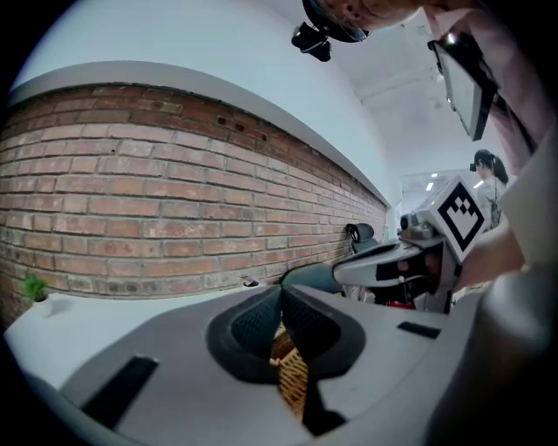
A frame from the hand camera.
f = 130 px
### Which lies at a shorter distance from the camera: the surface at (364, 111) or the surface at (201, 142)?
Options: the surface at (201, 142) | the surface at (364, 111)
the surface at (201, 142)

### How far is the surface at (255, 208) from where the picture was taken?
Options: 49.1 cm | 6.6 cm | 25.2 cm | 12.9 cm
49.1 cm

### Estimate depth: the surface at (181, 179).
Options: 92.1 cm | 46.5 cm | 65.5 cm | 33.1 cm
33.1 cm

### The surface at (201, 142) to the surface at (176, 211), how far?
Options: 23.9 cm | 13.1 cm | 7.2 cm
23.9 cm

